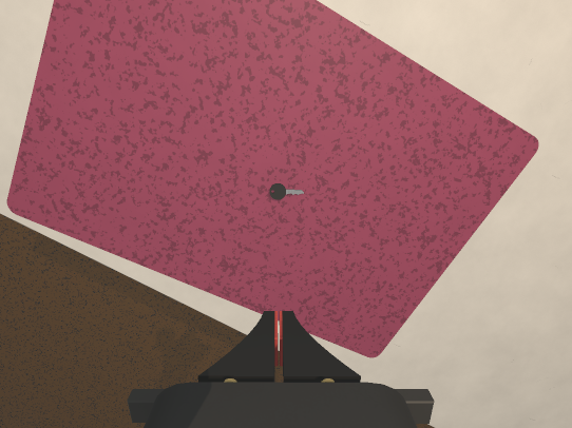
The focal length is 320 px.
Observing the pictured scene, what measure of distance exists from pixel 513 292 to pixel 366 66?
37.9cm

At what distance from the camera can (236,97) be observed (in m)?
0.364

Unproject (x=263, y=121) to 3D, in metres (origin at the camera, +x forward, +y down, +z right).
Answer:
(0.374, -0.106, -0.027)

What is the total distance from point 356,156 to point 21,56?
0.381 metres

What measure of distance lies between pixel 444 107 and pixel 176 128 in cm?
30.9

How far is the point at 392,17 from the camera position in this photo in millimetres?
352

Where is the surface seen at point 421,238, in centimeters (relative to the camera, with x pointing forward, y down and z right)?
(43.7, 3.3, 17.9)

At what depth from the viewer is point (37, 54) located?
0.336 metres

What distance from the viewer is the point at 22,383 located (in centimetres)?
156.8

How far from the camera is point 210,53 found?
1.142 ft

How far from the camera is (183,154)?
0.379m

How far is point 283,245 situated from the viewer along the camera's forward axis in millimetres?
425

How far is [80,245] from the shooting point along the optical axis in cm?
40.5

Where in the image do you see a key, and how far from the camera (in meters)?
(282, 191), 0.398 meters

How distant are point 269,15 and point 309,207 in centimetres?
21.4
